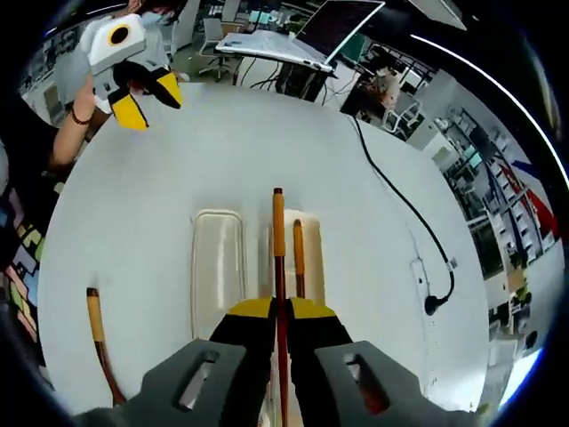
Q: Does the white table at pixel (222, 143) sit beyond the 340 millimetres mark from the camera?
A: no
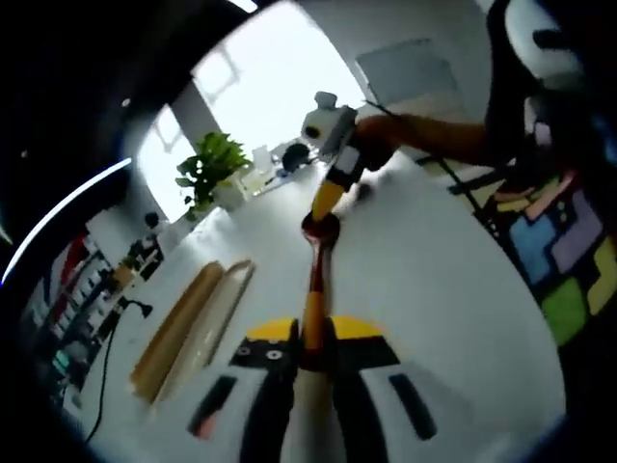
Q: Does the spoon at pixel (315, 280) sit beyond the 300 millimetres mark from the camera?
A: no
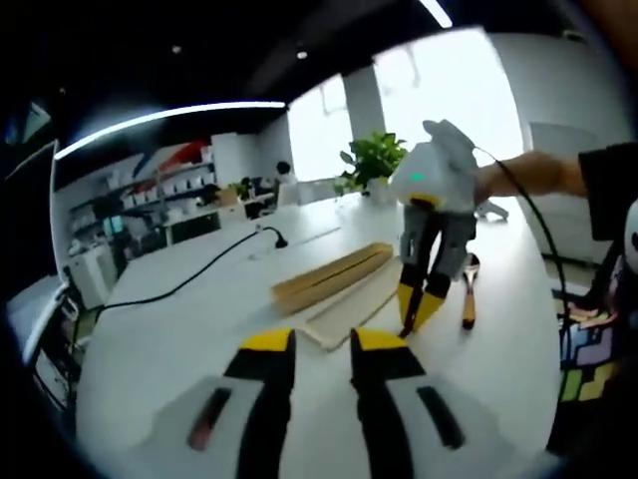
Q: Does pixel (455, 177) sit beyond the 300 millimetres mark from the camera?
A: no
